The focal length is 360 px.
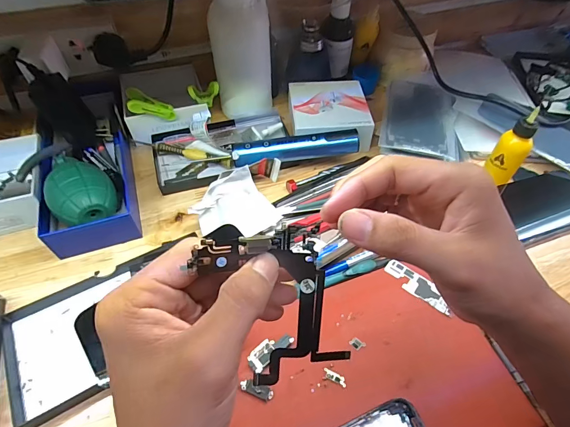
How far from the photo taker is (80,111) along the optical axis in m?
0.432

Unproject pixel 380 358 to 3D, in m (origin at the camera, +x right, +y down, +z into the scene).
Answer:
(0.085, 0.129, 0.309)

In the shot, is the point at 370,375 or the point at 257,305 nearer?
the point at 257,305

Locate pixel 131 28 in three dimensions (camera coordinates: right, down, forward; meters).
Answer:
(-0.195, -0.237, 0.471)

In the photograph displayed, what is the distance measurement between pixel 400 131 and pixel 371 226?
11.59 inches

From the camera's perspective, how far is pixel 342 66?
0.539 m

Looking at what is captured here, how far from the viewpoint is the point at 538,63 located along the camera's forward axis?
56.0 centimetres

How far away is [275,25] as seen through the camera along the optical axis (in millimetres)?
496

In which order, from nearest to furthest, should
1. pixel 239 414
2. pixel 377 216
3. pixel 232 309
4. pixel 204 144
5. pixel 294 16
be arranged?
pixel 232 309 → pixel 377 216 → pixel 239 414 → pixel 204 144 → pixel 294 16

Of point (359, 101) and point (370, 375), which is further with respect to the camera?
point (359, 101)

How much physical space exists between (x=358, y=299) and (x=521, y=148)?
0.256m

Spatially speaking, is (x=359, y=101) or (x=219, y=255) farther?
(x=359, y=101)

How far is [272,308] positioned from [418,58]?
1.569 feet

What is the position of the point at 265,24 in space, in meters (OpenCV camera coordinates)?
(-0.022, -0.228, 0.433)

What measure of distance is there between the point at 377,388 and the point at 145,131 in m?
0.398

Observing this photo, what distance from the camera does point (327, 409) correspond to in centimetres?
28.8

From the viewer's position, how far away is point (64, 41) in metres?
0.425

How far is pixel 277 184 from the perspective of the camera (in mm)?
444

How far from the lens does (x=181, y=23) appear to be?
552 millimetres

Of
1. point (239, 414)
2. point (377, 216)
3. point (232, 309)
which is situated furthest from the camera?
point (239, 414)

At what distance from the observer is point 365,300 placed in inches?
13.45

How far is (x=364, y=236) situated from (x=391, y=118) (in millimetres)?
315

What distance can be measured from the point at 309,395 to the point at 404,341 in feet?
0.321
